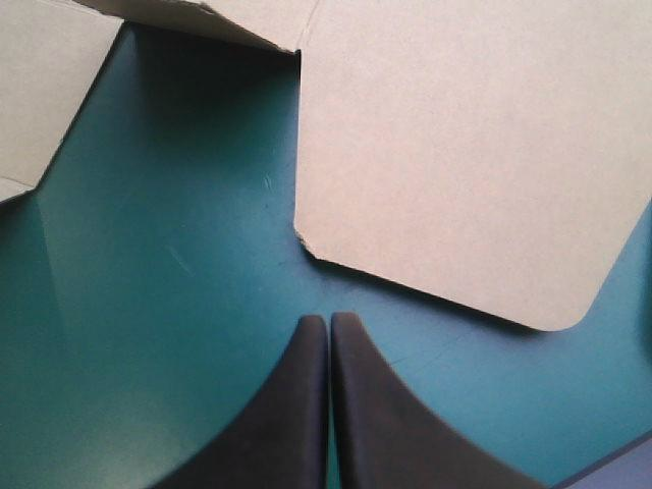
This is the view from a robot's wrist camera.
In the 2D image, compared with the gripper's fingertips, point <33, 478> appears lower.
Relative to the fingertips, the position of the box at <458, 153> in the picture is higher.
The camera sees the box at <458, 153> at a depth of 23.9 cm.
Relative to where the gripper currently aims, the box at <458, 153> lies 6.4 cm to the right and 1.7 cm up.
